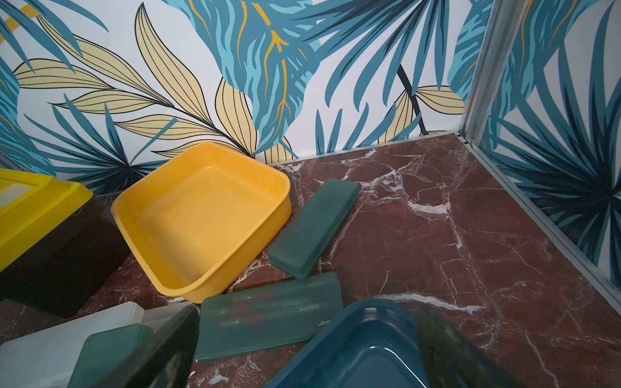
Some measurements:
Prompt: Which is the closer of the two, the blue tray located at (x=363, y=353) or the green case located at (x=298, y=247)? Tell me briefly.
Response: The blue tray is the nearer one.

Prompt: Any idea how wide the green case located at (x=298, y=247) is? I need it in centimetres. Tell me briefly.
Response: Something like 7 centimetres.

